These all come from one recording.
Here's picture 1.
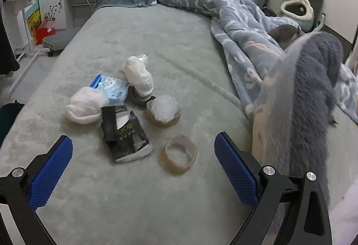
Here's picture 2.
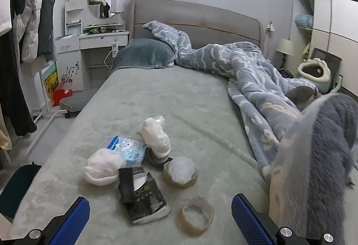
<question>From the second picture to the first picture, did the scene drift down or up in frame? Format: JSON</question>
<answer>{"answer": "up"}</answer>
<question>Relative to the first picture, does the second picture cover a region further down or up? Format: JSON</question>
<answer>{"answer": "up"}</answer>
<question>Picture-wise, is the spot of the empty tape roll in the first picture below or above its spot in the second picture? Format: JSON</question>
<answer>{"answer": "above"}</answer>
